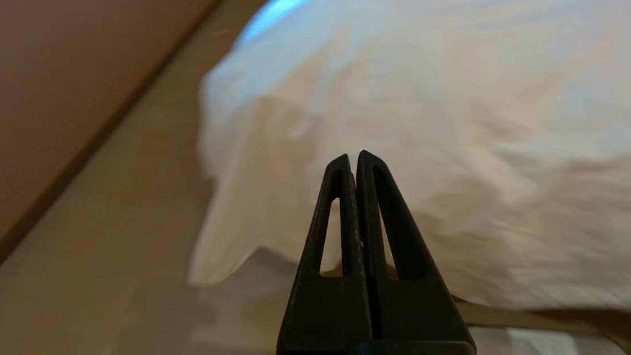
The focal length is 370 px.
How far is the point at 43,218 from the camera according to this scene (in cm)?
101.2

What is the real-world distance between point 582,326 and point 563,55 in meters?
0.444

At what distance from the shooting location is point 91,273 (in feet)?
3.027

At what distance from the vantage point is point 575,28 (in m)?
0.497

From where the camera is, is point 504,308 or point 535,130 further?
point 504,308

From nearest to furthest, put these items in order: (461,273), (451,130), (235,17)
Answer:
(451,130)
(461,273)
(235,17)

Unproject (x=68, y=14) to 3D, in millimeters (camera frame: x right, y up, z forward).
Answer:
(-665, 441, 1007)

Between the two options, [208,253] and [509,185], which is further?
[208,253]

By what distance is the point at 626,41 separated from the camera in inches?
19.16

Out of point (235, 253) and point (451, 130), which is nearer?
point (451, 130)

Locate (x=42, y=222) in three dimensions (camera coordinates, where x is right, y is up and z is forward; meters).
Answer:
(-0.739, -0.122, 1.005)

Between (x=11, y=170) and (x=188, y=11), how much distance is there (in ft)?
3.285

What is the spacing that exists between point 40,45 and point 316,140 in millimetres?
895

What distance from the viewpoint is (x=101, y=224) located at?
1008 mm

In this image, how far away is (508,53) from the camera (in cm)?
46.1

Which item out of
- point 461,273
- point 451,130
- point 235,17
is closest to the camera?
point 451,130

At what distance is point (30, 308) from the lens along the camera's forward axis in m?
0.871

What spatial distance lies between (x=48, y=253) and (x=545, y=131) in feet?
3.673

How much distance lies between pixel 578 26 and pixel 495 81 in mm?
182

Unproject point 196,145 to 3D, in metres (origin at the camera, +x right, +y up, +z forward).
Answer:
(-0.385, 0.102, 1.209)

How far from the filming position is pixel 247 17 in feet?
5.838

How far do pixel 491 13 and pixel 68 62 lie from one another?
1.072 m

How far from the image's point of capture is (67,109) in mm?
1052
